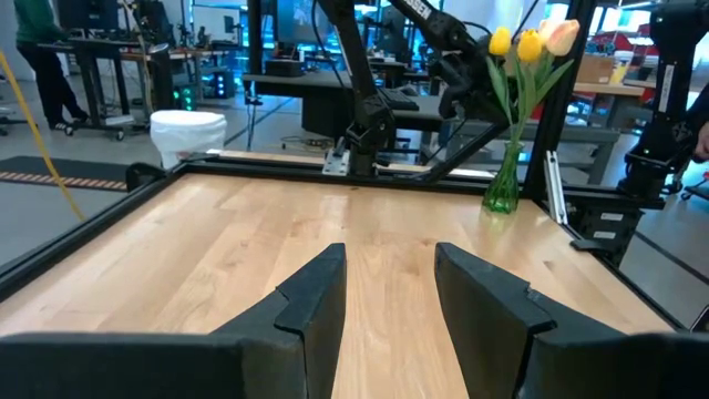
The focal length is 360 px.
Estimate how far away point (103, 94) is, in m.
4.212
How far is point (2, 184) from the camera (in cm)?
276.6
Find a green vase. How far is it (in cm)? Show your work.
Position in the image: (501, 200)
Edge pixels: (498, 212), (510, 142)
Apparent size = √((510 − 498)² + (212 − 142)²) = 71 px
Physical size ≈ 13.3 cm
Depth = focal length × physical size ÷ apparent size = 360 × 13.3 ÷ 71 = 67.4 cm
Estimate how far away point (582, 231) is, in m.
0.781
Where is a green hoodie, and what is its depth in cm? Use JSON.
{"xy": [38, 31], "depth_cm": 361.3}
